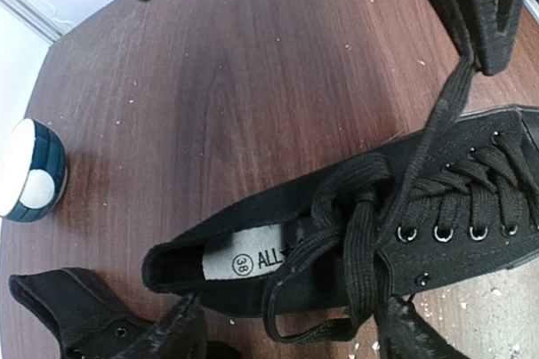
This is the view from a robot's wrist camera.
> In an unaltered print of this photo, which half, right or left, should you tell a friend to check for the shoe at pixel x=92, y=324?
Left.
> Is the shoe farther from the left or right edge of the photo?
Right.
